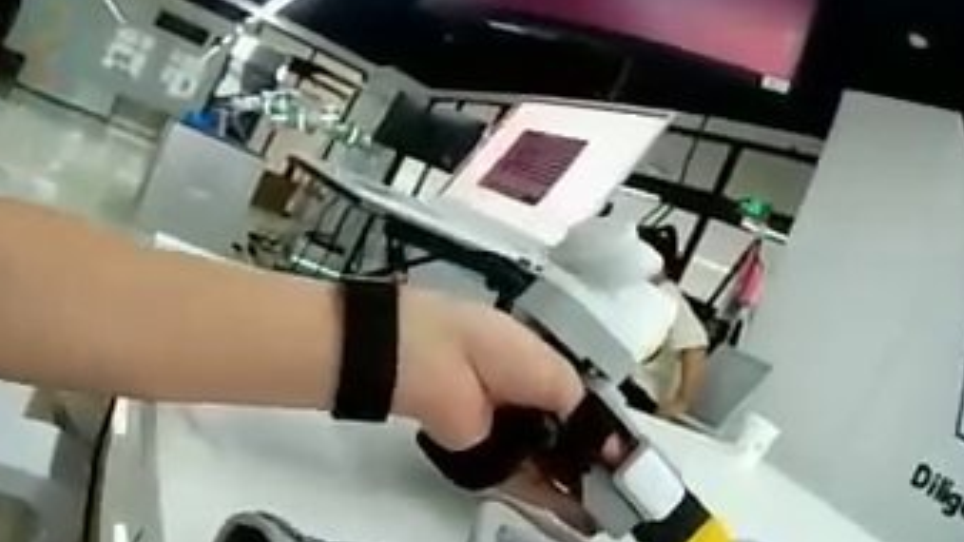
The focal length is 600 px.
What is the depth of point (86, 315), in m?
0.204
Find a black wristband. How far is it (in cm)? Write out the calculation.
Location: (372, 303)
Edges: (362, 421), (372, 281)
Apparent size = sqrt((372 - 362)**2 + (421 - 281)**2) = 140 px
Actual size ~ 5.5 cm
Distance from the camera = focal length * actual size / apparent size = 600 * 5.5 / 140 = 23.6 cm
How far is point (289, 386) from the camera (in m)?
0.229
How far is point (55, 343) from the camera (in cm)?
20.0
